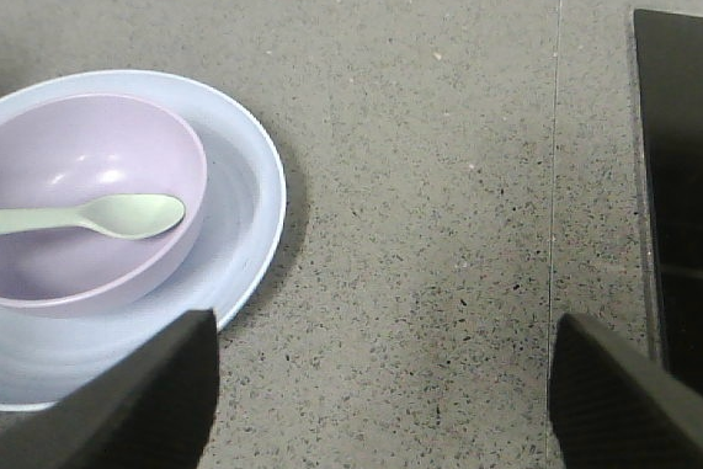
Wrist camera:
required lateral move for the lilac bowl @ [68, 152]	left
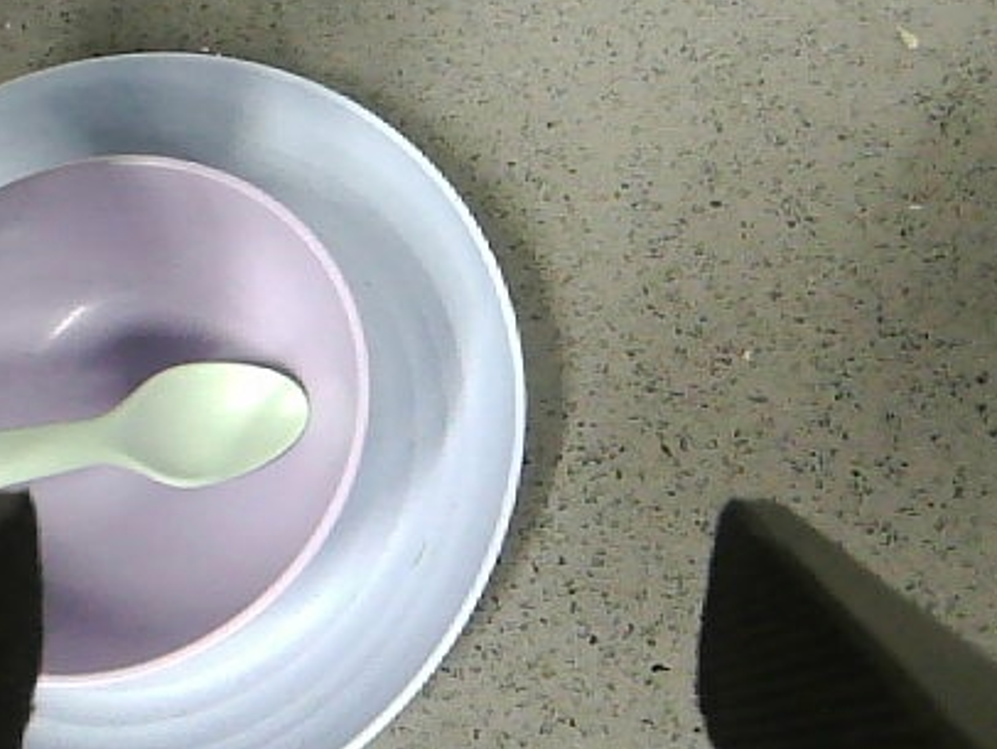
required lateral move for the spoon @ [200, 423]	left
